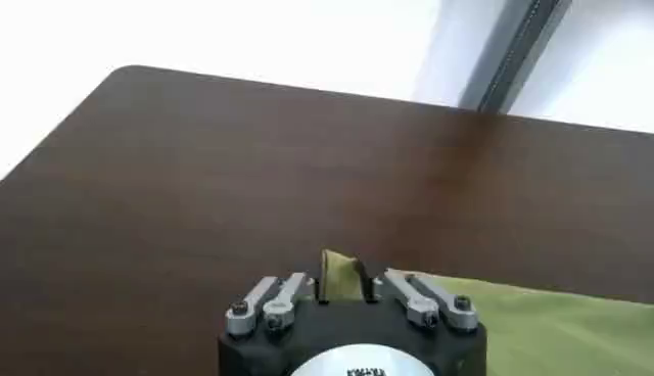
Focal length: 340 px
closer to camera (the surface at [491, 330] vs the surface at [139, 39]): the surface at [491, 330]
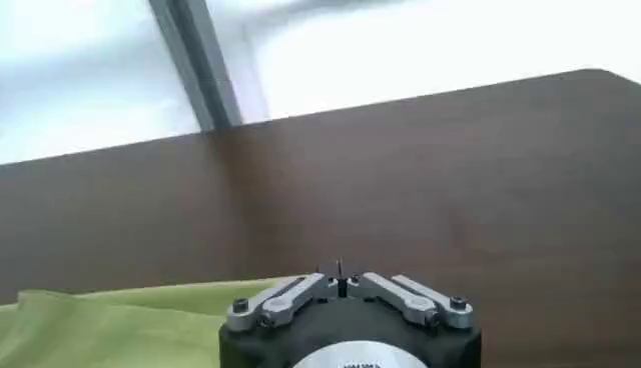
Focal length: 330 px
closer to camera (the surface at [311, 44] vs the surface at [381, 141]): the surface at [381, 141]
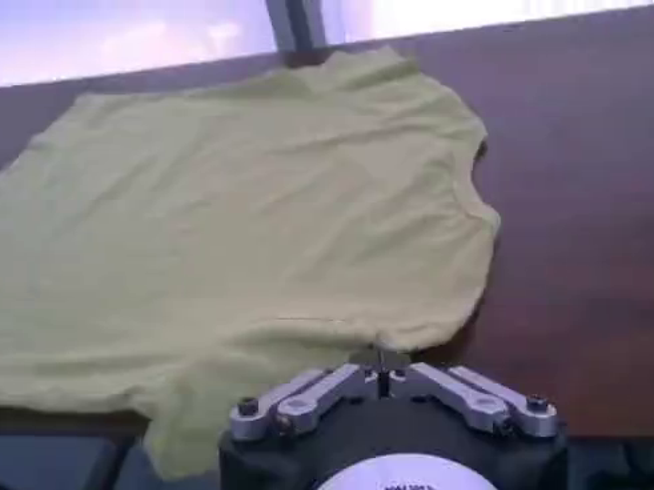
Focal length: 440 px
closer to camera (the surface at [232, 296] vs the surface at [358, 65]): the surface at [232, 296]
